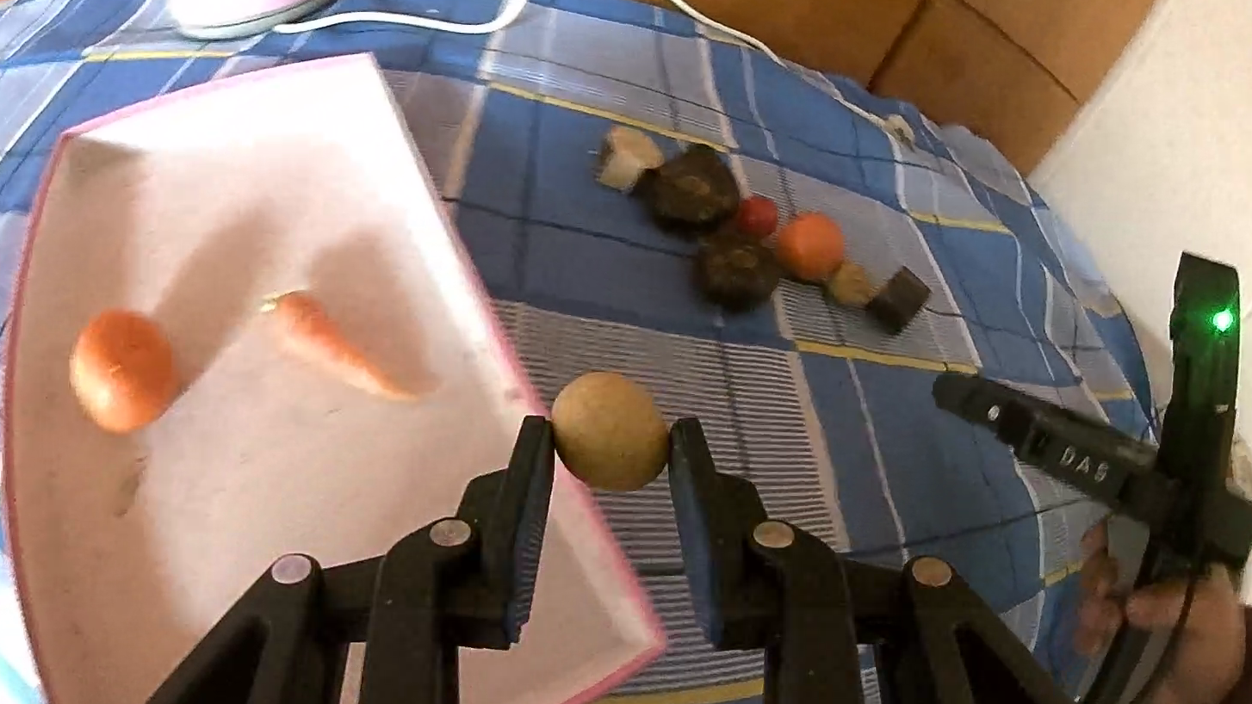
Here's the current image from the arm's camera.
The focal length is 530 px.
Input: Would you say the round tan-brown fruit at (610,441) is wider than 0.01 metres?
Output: Yes.
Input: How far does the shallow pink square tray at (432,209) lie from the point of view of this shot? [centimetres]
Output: 19 centimetres.
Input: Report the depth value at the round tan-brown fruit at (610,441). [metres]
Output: 0.11 metres.
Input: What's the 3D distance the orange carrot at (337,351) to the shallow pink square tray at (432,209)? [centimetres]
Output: 6 centimetres.
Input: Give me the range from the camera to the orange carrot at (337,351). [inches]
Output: 6 inches.
